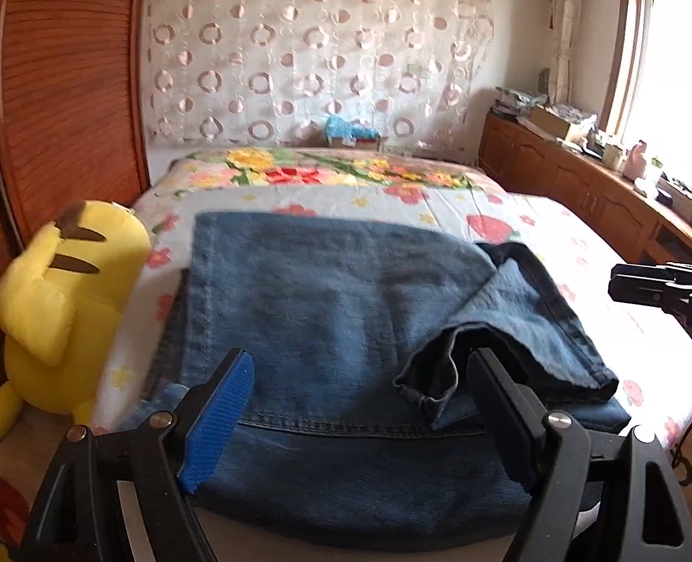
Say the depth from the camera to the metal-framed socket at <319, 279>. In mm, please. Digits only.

not visible

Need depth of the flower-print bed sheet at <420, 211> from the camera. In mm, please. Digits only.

416

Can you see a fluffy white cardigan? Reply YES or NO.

NO

